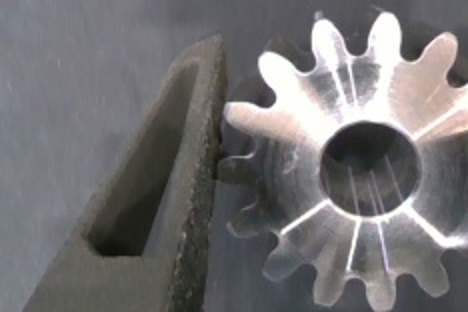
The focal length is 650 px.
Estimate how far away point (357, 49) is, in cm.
11.6
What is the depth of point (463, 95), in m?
0.10
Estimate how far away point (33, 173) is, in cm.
15.9
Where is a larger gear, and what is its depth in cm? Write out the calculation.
Location: (375, 157)
Endpoints: (356, 278), (383, 14)
Size in the image = sqrt((383 - 356)**2 + (278 - 14)**2) = 265 px
Actual size ~ 4.4 cm
Depth = focal length * actual size / size in the image = 650 * 4.4 / 265 = 10.8 cm
